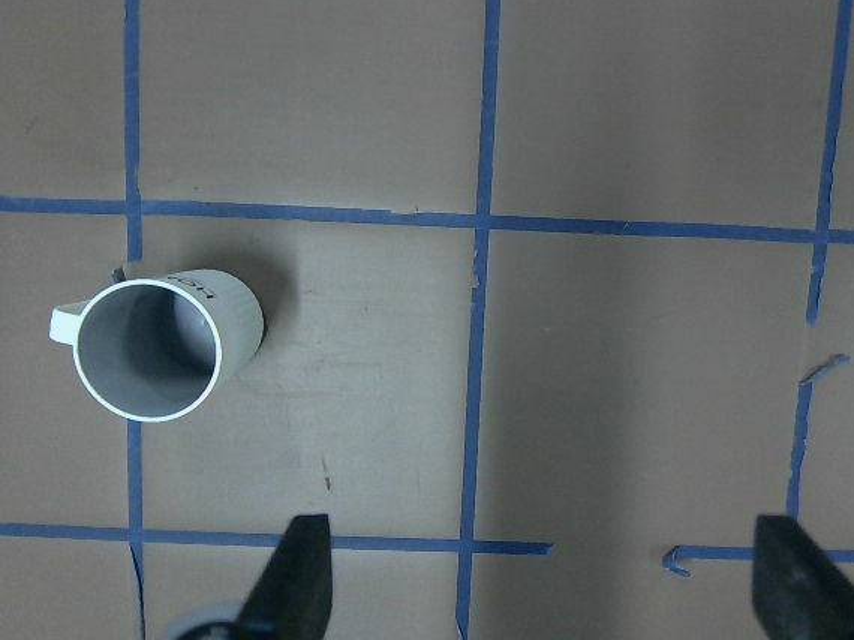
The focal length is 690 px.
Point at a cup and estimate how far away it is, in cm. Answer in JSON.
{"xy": [158, 340], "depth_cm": 48.3}
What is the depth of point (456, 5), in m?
0.467
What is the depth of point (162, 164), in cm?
47.6
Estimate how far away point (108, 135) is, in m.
0.473
